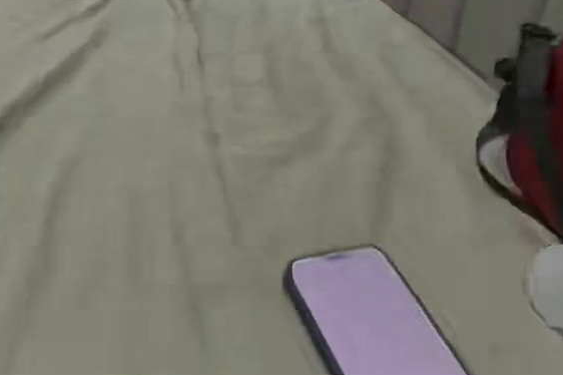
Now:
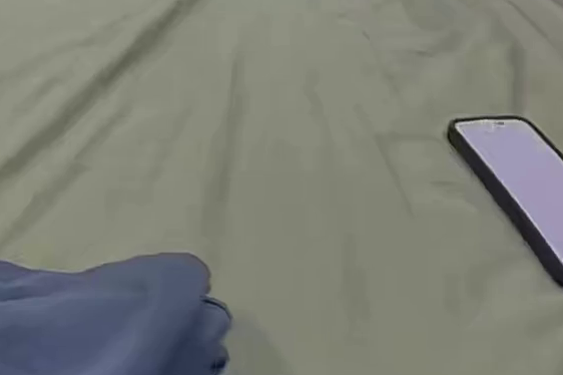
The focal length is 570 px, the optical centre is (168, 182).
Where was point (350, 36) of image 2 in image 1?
[198, 142]
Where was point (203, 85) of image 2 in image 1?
[19, 228]
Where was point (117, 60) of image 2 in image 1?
out of view
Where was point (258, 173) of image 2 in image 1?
[54, 355]
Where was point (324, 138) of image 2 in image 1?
[137, 299]
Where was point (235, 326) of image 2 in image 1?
out of view
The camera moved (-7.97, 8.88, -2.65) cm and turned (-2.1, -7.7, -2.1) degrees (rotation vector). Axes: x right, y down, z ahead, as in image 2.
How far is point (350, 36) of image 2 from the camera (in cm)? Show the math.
In image 1: (198, 142)
Lens distortion: too large to triangulate
Depth ≈ 52.3 cm
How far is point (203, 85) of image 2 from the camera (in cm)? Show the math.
In image 1: (19, 228)
Lens distortion: small
Without the rotation = (19, 228) rotated by (2.1, 7.7, 2.1) degrees = (98, 202)
Disparity in y = 202 − 85 = 117 px
Pixels from centre = 202 − 182 = 20 px
Depth = (focal length × move down − pixels from centre × move ahead) / disparity = (570 × 8.88 − 20 × (-2.65)) / 117 = (5061.6 − (-53)) / 117 = 5114.6 / 117 = 43.7 cm
